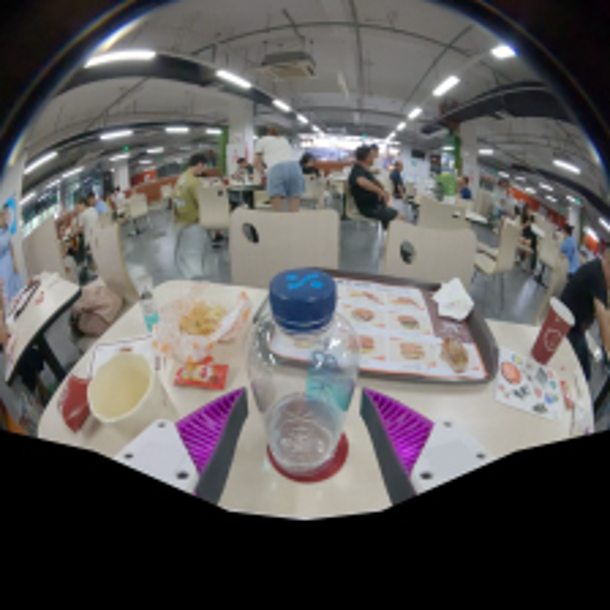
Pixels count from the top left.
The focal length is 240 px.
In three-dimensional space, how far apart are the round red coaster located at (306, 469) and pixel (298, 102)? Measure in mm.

7185 millimeters.

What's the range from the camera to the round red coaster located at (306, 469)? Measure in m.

0.178 meters.

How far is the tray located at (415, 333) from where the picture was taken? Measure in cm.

38.2 centimeters.

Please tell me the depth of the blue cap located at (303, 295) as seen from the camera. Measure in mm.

91 millimeters.

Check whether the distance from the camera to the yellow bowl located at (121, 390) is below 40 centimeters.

Yep.

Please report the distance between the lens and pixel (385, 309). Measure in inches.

17.3 inches.

